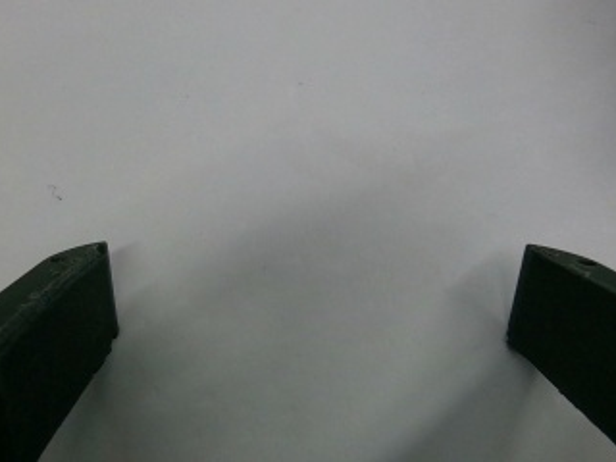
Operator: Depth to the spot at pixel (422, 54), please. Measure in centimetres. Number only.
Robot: 14.5
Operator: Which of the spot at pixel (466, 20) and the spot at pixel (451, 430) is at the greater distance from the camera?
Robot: spot at pixel (466, 20)
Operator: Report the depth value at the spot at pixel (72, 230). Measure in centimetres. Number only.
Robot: 10.9
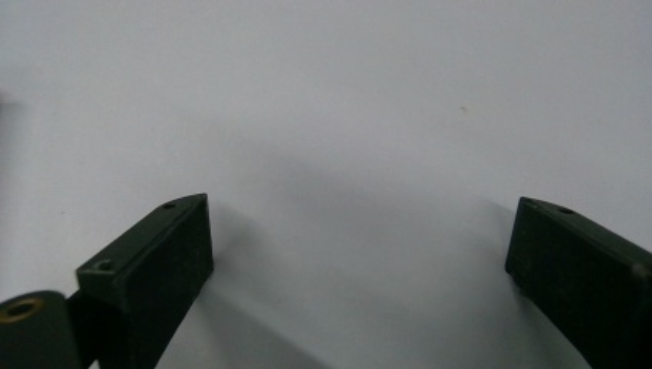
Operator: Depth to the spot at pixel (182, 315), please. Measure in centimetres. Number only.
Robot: 7.0
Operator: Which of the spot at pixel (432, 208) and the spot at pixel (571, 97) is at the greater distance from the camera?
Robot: spot at pixel (571, 97)
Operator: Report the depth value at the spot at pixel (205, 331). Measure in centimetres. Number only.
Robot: 8.9
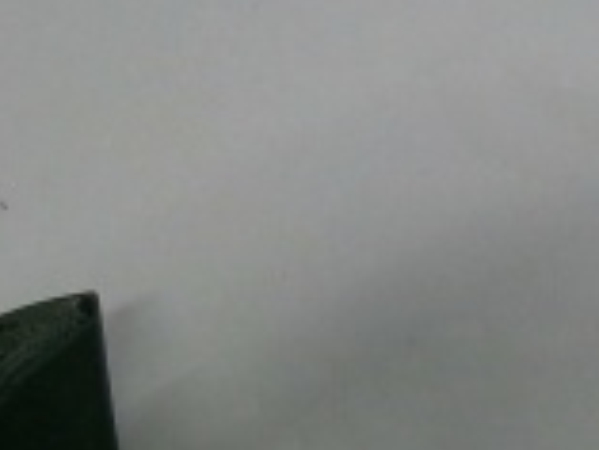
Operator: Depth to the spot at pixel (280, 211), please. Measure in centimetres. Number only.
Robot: 11.9
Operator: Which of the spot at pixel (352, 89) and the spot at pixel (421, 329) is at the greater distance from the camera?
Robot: spot at pixel (352, 89)
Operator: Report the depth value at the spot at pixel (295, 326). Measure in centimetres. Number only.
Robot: 11.0
